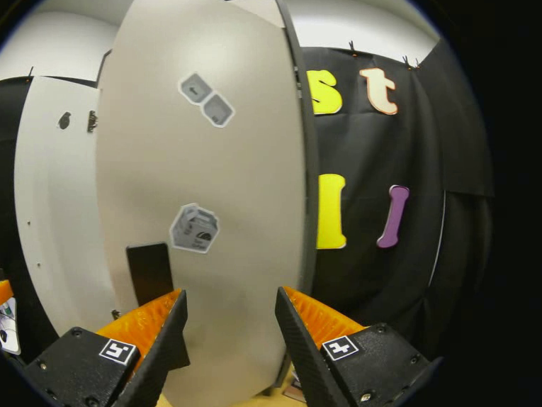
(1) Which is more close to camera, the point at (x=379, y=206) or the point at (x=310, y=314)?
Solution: The point at (x=310, y=314).
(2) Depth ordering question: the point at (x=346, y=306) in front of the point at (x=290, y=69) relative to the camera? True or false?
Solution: False.
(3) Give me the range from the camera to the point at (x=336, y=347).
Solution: Approx. 6.8 centimeters.
